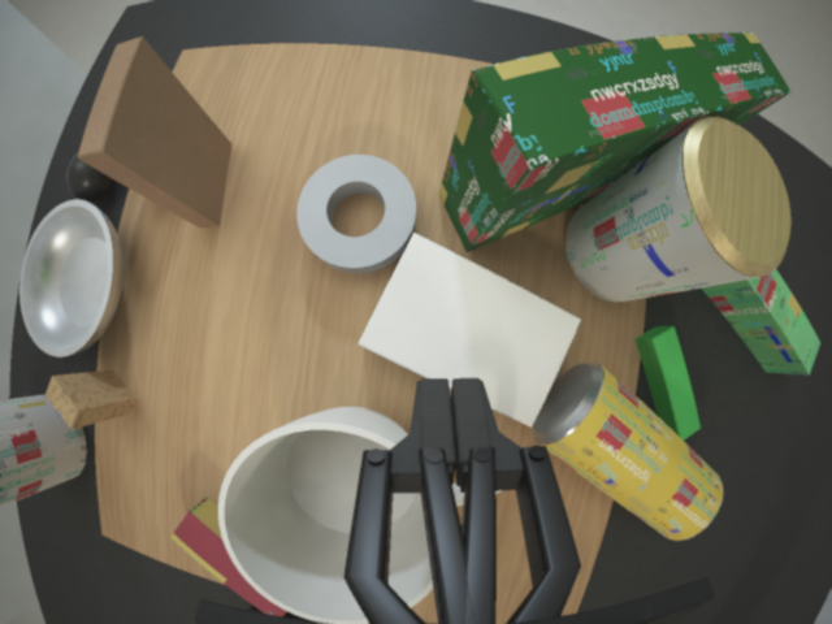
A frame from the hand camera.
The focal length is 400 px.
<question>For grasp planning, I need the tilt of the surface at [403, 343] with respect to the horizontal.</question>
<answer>0 deg</answer>
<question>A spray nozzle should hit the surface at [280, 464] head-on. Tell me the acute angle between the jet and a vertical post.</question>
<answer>83 deg</answer>
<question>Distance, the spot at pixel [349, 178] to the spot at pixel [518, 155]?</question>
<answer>12 cm</answer>
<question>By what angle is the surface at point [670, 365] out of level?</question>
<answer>1 deg</answer>
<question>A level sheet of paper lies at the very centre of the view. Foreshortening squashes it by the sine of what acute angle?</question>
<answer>86 deg</answer>
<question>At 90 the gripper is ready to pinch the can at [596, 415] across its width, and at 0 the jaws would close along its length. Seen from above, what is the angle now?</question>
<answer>38 deg</answer>
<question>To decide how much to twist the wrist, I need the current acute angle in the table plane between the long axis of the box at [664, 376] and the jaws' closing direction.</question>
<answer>68 deg</answer>
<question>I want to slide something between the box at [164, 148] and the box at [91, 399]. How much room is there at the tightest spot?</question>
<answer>12 cm</answer>
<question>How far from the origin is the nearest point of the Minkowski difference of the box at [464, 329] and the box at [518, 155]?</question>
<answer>1 cm</answer>
